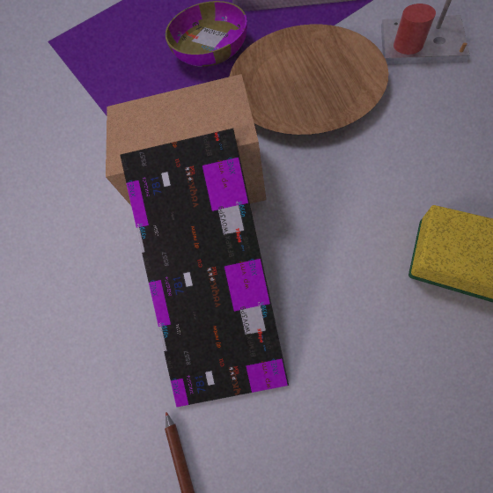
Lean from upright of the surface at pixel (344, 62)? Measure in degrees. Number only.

90

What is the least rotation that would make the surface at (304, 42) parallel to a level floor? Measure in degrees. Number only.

22

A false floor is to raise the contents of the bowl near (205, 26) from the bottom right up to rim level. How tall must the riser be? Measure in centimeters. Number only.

2.3

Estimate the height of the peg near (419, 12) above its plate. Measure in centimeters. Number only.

3.5

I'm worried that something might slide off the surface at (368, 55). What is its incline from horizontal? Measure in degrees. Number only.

25

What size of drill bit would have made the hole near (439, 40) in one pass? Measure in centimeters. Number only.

1.4

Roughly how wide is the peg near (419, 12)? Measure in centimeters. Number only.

3.3

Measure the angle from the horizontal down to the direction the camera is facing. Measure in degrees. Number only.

65

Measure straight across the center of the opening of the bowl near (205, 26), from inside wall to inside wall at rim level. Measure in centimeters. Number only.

10.3

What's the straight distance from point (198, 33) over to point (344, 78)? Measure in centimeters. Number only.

21.8

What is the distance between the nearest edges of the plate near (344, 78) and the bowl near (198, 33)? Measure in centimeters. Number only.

0.7

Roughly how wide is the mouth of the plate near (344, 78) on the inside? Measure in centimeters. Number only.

17.8

